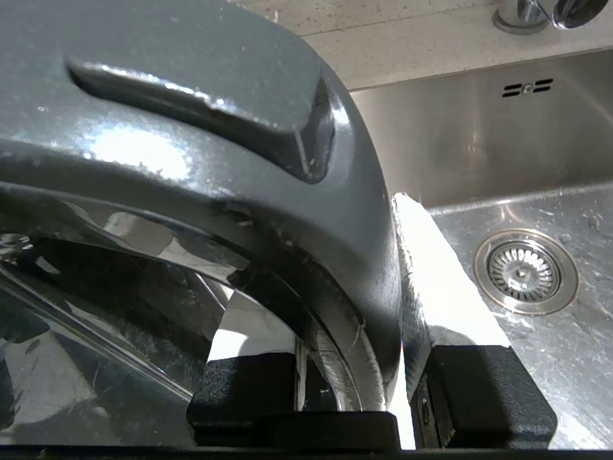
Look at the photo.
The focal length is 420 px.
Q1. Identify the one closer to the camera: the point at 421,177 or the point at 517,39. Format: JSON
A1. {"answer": "point at 517,39"}

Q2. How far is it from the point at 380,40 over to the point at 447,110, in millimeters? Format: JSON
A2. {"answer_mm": 95}

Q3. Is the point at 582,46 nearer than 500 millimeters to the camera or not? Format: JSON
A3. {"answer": true}

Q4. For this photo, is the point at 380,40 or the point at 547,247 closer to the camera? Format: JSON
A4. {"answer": "point at 380,40"}

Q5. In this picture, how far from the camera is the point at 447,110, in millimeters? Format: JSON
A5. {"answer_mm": 411}

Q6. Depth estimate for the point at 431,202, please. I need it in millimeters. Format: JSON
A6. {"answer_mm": 520}

